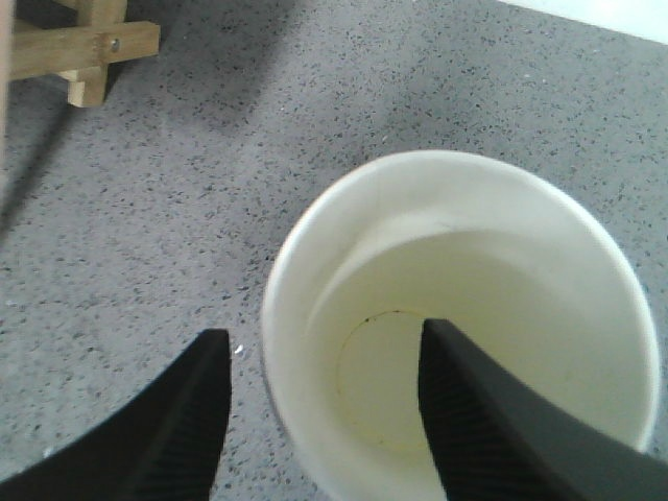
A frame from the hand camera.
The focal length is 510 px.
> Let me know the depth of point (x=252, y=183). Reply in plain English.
The depth of point (x=252, y=183) is 28.5 centimetres.
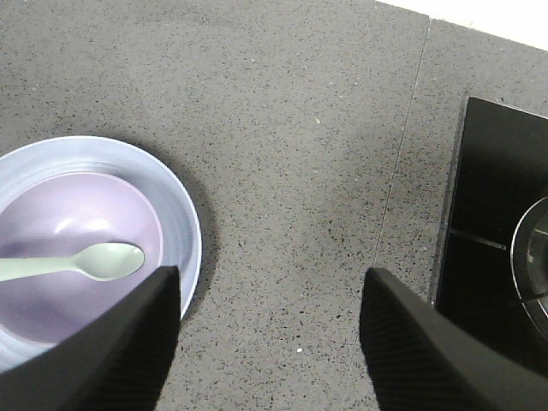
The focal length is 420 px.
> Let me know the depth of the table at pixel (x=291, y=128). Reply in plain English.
The depth of the table at pixel (x=291, y=128) is 45.2 centimetres.
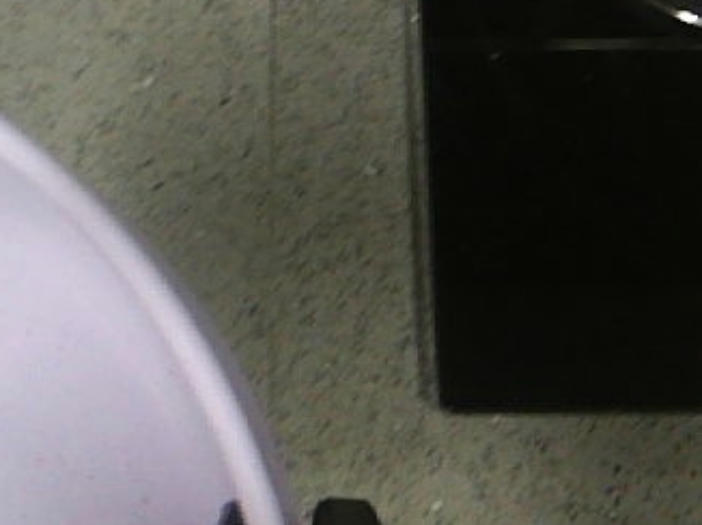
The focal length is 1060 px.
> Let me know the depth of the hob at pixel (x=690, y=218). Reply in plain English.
The depth of the hob at pixel (x=690, y=218) is 41.2 centimetres.
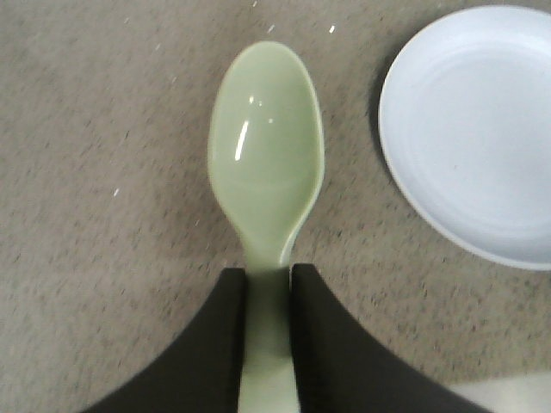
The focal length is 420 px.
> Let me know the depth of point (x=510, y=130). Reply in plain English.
The depth of point (x=510, y=130) is 35.5 centimetres.
